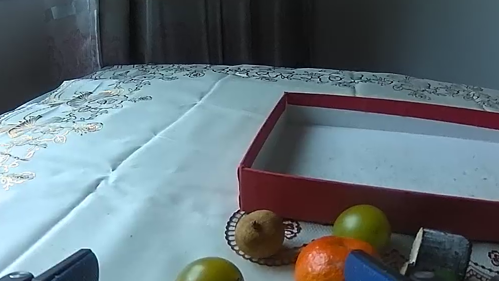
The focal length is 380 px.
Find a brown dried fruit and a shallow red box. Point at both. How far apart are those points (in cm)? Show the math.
Brown dried fruit: pixel (260, 234), depth ≈ 20.6 cm
Shallow red box: pixel (408, 213), depth ≈ 21.2 cm
Difference across the image ≈ 9.5 cm
Depth difference = 21.2 − 20.6 = 0.6 cm
Straight-line distance = √(difference across the image² + depth difference²) = √(9.5² + 0.6²) = 9.5 cm
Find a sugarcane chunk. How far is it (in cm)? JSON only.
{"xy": [441, 250], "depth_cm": 16.3}
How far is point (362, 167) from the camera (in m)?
0.305
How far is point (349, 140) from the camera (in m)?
0.356
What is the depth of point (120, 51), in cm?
77.4
